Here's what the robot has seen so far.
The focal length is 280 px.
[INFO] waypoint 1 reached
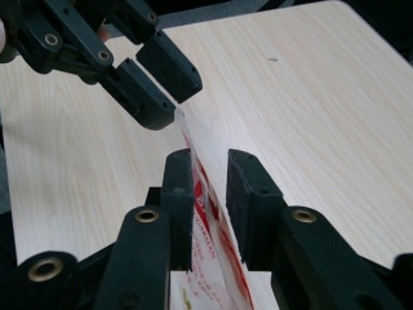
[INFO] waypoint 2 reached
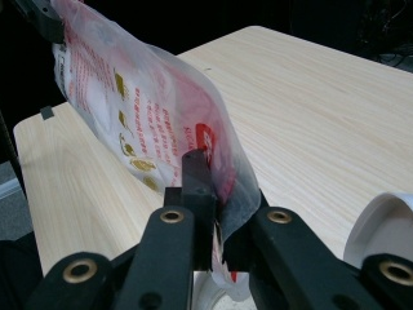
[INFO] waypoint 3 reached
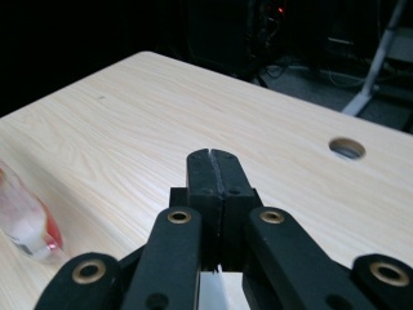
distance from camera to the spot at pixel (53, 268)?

29.8 cm

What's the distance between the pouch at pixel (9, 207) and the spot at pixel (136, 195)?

16.0 cm

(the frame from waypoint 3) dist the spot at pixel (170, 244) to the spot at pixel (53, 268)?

30.6 cm

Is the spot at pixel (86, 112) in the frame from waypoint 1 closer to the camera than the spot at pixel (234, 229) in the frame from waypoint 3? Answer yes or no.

No

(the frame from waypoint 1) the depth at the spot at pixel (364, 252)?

30.5 cm

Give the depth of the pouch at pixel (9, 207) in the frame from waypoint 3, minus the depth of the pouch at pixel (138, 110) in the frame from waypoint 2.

8.6 cm

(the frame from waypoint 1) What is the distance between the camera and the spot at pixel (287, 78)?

41.4 cm

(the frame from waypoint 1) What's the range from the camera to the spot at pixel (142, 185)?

30.0 cm

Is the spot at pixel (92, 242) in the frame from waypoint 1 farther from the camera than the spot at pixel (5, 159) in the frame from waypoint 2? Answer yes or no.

No

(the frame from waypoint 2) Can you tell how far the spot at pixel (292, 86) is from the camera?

48.2 cm

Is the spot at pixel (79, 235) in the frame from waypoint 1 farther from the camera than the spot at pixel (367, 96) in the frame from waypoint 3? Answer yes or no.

No

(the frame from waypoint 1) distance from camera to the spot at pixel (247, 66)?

41.4 cm

